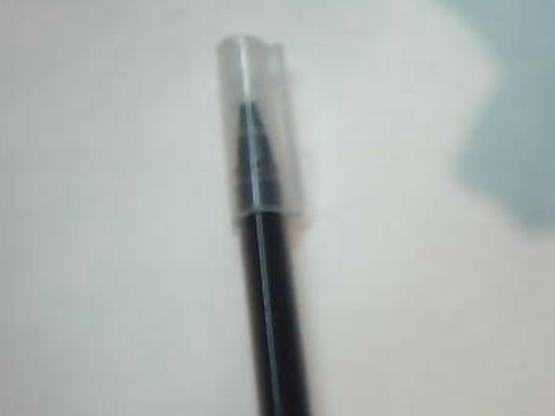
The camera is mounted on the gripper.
(1) Are the camera and the pen at 274,346 separated by more than 20 centimetres? Reply YES or NO.
Solution: NO
(2) in the picture how much farther away pixel 52,74 is than pixel 502,197
Round it. Don't use digits.
Solution: two centimetres
(3) Depth estimate for pixel 22,235, please. Round it. Don't use digits.
Solution: thirteen centimetres
(4) In this picture, how far from the camera is pixel 405,185? Round it. Don't use digits.
Solution: twelve centimetres
(5) distance from camera to pixel 537,321? Round it. Don't use digits.
Solution: eleven centimetres
(6) Can you tell how far pixel 75,355 is from the camera? Round it. Don't use digits.
Solution: twelve centimetres
(7) Pixel 271,152 — depth? Round it. Don't use digits.
Solution: thirteen centimetres
